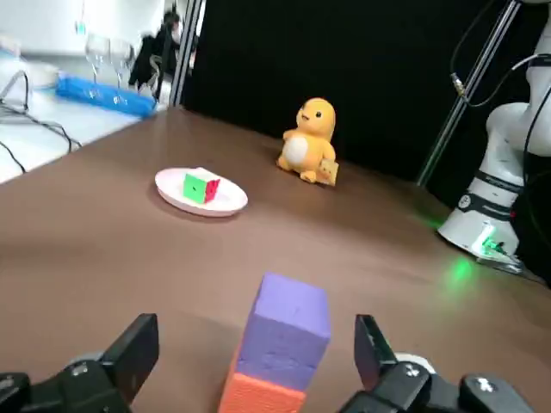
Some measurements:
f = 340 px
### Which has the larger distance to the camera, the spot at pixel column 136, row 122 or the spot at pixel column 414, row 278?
spot at pixel column 136, row 122

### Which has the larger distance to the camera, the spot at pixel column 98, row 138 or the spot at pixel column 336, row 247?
spot at pixel column 98, row 138

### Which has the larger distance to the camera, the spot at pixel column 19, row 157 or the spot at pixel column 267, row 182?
spot at pixel column 267, row 182

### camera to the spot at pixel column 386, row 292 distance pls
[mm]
571

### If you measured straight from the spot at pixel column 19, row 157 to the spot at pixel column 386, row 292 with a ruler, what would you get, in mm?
690

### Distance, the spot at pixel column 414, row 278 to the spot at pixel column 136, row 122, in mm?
877

